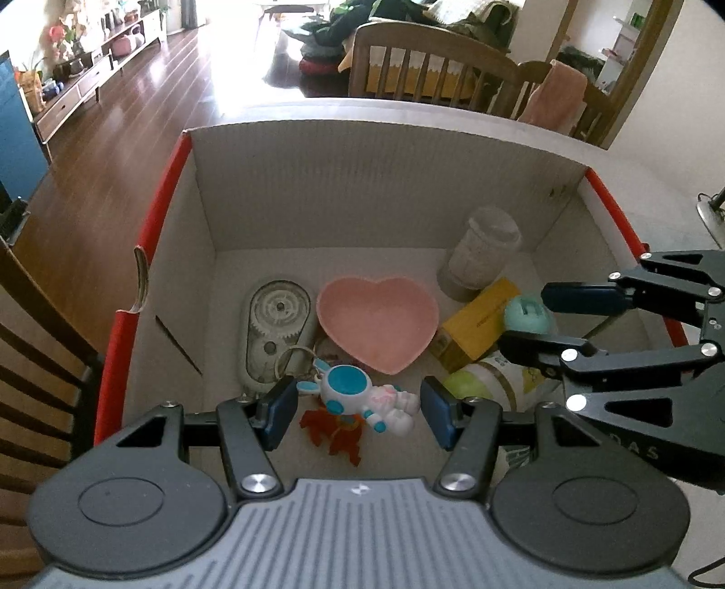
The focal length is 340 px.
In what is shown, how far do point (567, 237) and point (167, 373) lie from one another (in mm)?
292

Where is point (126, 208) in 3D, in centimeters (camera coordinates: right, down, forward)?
(-107.9, -43.6, 126.1)

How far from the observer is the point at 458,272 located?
231 mm

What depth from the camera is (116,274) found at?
3.575 ft

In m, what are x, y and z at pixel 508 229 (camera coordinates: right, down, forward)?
(0.096, -0.047, 0.200)

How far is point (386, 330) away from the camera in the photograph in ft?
0.692

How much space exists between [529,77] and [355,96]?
1.711ft

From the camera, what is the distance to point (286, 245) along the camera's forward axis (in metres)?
0.254

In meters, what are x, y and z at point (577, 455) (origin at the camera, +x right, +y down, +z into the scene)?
(0.050, 0.035, 0.060)

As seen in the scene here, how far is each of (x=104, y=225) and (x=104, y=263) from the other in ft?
0.765

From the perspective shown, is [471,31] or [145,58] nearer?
[471,31]

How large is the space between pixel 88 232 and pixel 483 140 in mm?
1651

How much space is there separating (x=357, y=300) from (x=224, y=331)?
92mm

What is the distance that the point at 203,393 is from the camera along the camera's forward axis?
19.3 cm

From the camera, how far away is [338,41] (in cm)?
165.0

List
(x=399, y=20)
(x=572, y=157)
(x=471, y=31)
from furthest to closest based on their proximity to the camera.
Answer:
(x=399, y=20), (x=471, y=31), (x=572, y=157)

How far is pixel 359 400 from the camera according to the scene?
0.154 metres

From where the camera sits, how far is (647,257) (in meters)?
0.142

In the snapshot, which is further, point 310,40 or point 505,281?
point 310,40

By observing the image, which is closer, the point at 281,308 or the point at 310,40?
the point at 281,308

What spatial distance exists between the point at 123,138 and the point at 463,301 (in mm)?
2227

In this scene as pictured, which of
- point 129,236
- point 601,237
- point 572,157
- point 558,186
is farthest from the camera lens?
point 129,236

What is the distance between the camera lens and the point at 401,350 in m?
0.203
